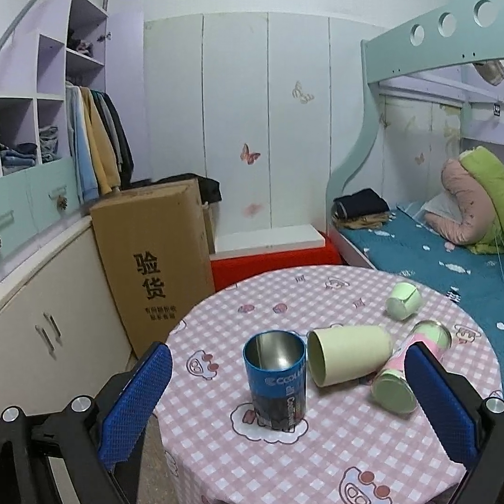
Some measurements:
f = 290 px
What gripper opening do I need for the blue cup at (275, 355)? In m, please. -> 0.062 m
